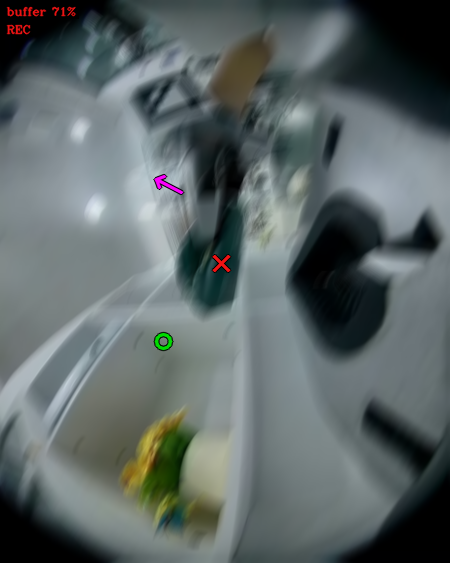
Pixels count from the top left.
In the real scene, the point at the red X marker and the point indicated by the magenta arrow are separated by 5124 millimetres, point to point.
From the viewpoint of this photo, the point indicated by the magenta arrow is 3427 millimetres away.
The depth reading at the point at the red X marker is 167 millimetres.
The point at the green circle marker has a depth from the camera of 371 millimetres.
